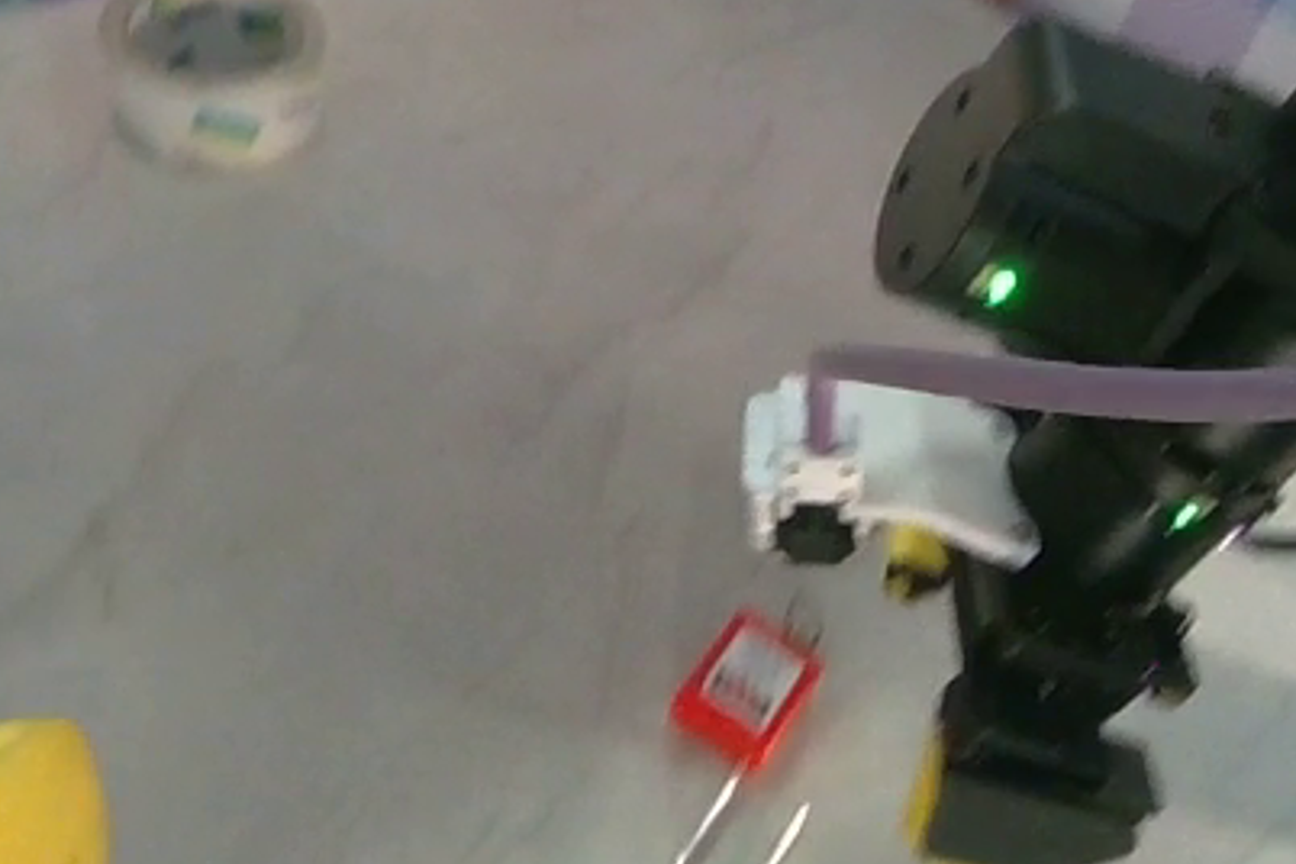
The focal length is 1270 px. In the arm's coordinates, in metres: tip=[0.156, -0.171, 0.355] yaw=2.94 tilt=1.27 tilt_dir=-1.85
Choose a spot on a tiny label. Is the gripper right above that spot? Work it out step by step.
Tiny label: pixel (752, 678)
Going straight down, the gripper lands: below the picture
Offset right in the picture ≈ 0.083 m
Offset up in the picture ≈ 0.197 m
Picture right, in the arm's axes = (cos(yaw), sin(yaw)) = (cos(2.94), sin(2.94)) = (-0.980, 0.200)
Picture up, in the arm's axes = (-sin(yaw), cos(yaw)) = (-0.200, -0.980)
Move = offset right × picture right + offset up × picture up = 0.083 × (-0.980, 0.200) + 0.197 × (-0.200, -0.980) = (-0.121, -0.176) m
New position = tip + move = (0.156, -0.171) + (-0.121, -0.176) = (0.035, -0.347) m
Distance to move = √((-0.121)² + (-0.176)²) = 0.214 m
Lined up (within 0.02 m)? 0.214 ≥ 0.02, so no
